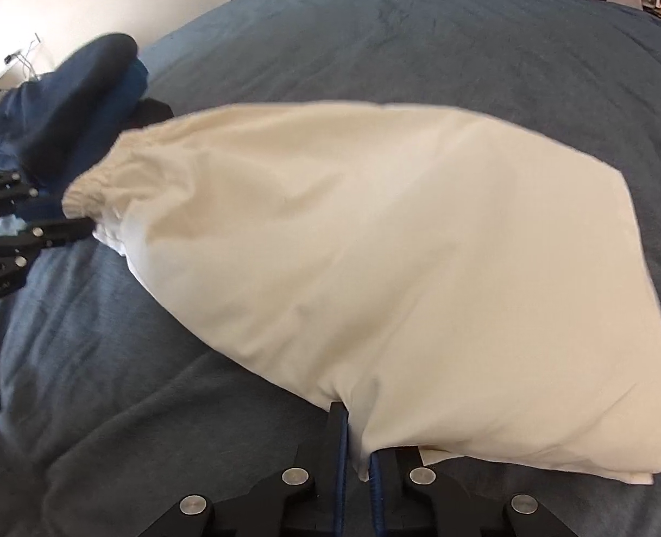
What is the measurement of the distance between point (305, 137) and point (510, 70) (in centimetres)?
26.8

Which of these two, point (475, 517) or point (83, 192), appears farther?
point (83, 192)

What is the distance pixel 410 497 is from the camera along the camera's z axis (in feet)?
0.215

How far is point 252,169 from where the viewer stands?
6.94 inches

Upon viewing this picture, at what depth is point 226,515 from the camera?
5.9cm

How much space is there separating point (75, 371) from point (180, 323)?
100mm

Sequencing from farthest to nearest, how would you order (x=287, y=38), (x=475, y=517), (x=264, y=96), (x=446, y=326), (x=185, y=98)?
(x=287, y=38) → (x=185, y=98) → (x=264, y=96) → (x=446, y=326) → (x=475, y=517)

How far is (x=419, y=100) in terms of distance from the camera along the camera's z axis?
25.6cm

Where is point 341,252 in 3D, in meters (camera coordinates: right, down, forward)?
(0.005, -0.007, 0.141)

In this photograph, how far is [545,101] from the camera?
24.6 centimetres

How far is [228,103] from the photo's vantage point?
30.9cm

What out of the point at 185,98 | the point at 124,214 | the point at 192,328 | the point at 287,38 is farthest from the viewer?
the point at 287,38

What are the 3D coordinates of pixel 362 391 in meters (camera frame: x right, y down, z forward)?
(0.011, 0.045, 0.117)

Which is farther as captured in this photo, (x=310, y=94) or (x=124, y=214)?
(x=310, y=94)

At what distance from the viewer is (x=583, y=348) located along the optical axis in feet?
0.326

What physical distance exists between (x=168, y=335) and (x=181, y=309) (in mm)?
28

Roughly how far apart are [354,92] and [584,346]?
0.270 m

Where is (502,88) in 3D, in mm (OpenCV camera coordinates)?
(159, -183, 261)

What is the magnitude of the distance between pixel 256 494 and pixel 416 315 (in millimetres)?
83

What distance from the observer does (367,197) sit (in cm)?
15.5

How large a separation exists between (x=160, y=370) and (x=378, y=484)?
143 mm

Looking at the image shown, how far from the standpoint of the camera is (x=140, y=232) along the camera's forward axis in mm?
177
